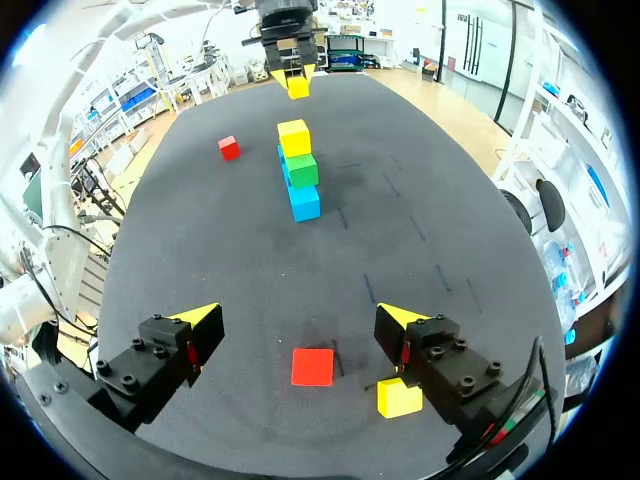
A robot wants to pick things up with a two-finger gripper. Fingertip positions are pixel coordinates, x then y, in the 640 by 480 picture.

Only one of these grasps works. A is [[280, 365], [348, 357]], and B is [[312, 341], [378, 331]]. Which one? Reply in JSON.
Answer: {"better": "A", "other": "finger_hits_object"}

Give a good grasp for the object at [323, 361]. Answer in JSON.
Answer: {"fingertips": [[285, 365], [344, 365]]}

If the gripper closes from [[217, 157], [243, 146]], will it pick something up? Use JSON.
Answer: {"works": true}

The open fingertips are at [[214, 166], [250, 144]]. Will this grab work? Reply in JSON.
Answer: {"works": true}

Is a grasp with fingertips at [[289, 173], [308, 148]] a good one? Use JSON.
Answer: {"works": false, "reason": "finger_hits_object"}

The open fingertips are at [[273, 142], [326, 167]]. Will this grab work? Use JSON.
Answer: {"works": true}

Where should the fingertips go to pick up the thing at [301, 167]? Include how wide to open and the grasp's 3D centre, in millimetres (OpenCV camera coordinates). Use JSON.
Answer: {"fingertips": [[271, 161], [325, 153]], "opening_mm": 60, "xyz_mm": [-10, -83, 220]}

